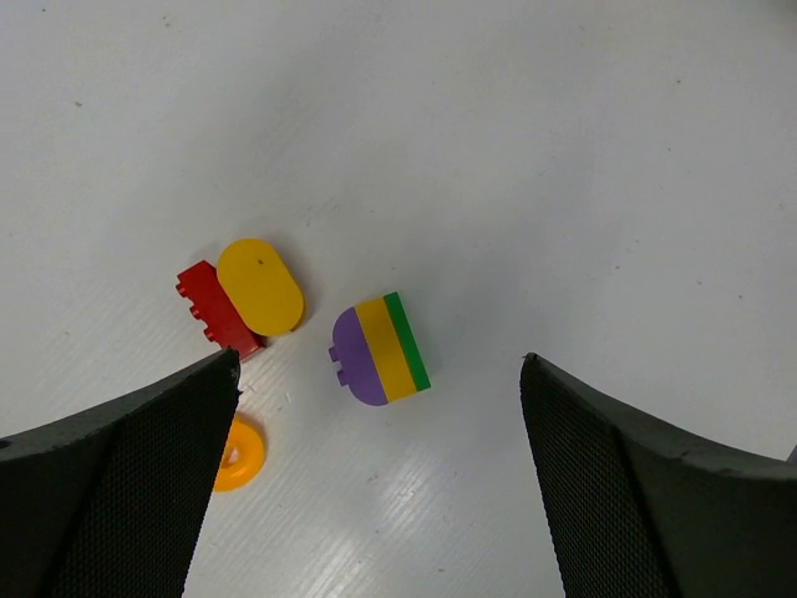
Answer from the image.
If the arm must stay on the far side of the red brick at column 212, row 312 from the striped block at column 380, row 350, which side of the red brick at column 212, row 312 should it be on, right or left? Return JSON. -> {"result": "left"}
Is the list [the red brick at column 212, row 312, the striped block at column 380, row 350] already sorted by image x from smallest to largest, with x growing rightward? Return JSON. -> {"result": "yes"}
